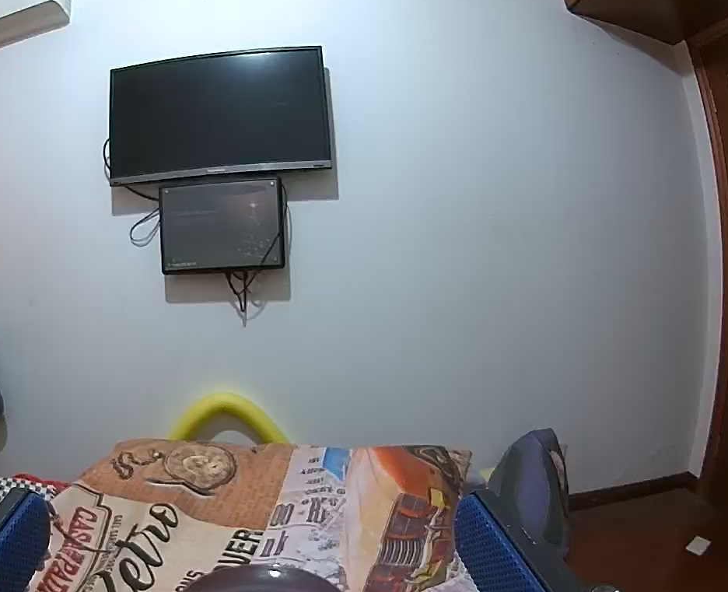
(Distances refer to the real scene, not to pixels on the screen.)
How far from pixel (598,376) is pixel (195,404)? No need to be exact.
~5 feet

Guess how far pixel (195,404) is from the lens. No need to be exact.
~5 feet

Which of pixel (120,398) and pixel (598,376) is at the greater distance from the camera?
pixel (598,376)

